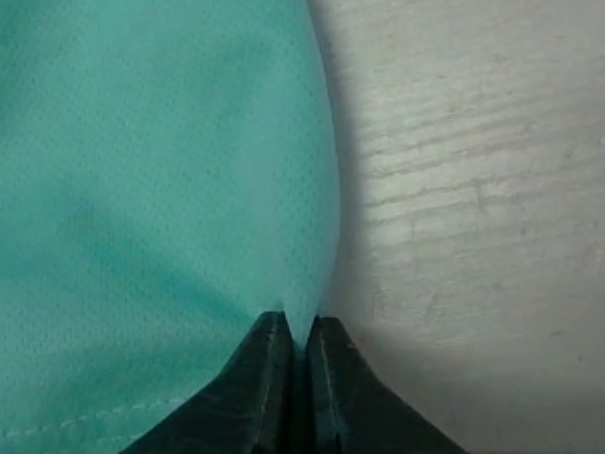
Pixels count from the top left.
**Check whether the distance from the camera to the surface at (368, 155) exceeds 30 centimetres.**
No

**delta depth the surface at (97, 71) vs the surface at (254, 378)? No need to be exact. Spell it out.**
Five centimetres

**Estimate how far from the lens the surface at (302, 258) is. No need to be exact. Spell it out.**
Fourteen centimetres

